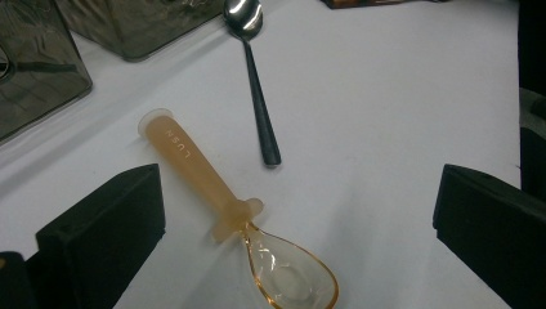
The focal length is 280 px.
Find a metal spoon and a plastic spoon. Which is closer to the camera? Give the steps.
Metal spoon: at (244, 16), depth ≈ 23.7 cm
Plastic spoon: at (294, 280), depth ≈ 12.6 cm
Compare the depths: 12.6 < 23.7
Closer to the camera: plastic spoon
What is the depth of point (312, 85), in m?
0.21
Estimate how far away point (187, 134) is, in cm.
15.5
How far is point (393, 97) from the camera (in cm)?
21.8
